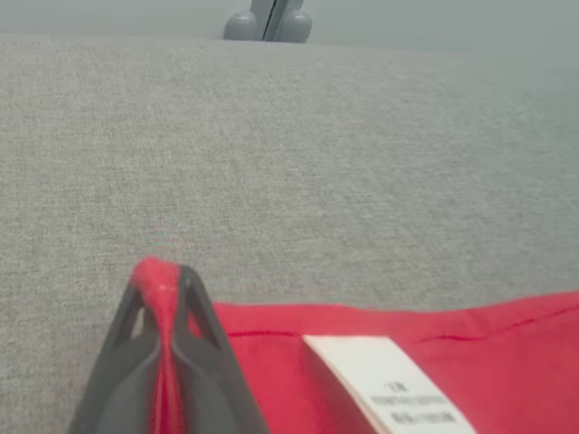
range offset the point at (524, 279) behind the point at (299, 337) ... 0.056 m
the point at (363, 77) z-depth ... 0.260 m
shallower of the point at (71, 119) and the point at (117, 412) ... The point at (117, 412)
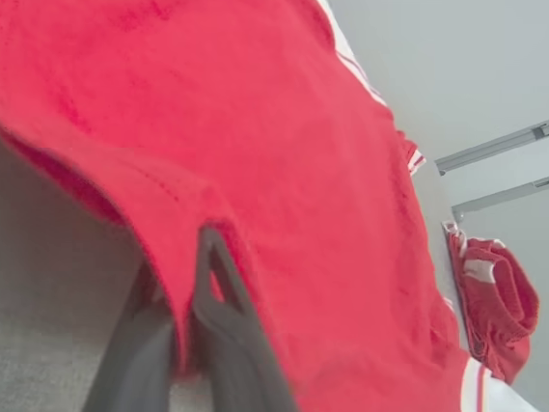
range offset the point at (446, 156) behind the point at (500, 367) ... 0.811 m
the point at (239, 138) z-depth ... 0.236 m
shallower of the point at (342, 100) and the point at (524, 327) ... The point at (342, 100)
